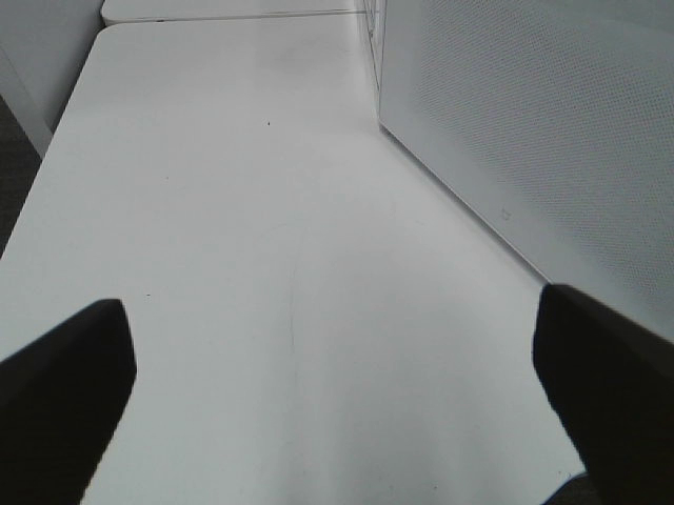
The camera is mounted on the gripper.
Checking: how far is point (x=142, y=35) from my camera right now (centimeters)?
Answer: 68.6
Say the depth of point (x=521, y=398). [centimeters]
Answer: 35.7
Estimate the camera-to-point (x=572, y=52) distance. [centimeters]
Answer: 30.6
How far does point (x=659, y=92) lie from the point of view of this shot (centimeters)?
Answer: 27.0
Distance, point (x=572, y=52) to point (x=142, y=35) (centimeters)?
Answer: 56.5
